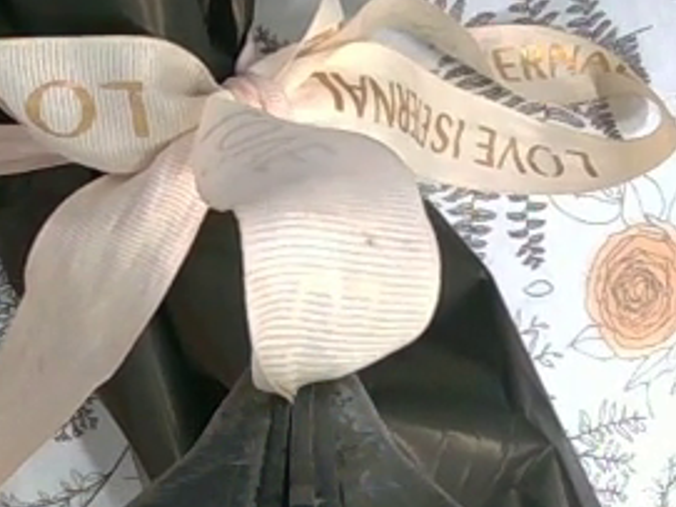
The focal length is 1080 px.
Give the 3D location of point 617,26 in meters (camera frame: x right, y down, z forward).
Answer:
(0.081, -0.066, 0.312)

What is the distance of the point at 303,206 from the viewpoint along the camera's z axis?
0.136 m

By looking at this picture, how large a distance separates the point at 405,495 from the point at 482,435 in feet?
0.479

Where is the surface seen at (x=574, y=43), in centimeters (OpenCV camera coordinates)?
(6.4, -5.7, 29.2)

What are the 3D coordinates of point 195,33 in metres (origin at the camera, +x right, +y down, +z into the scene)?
(-0.021, -0.033, 0.160)

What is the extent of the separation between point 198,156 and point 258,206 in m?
0.019

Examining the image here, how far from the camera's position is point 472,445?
235mm

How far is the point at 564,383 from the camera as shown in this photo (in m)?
0.320

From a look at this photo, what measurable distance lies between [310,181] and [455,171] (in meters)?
0.138

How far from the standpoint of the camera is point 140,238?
0.156 m

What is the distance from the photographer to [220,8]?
0.197 metres

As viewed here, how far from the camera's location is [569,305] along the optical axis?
0.317 meters

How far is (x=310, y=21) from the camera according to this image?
10.83 inches

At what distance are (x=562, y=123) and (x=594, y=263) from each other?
0.048 meters

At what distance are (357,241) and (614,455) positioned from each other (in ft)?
0.714

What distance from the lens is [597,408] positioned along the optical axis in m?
0.324

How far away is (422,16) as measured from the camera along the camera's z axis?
27.2 cm

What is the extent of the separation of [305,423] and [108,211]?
6.0 centimetres
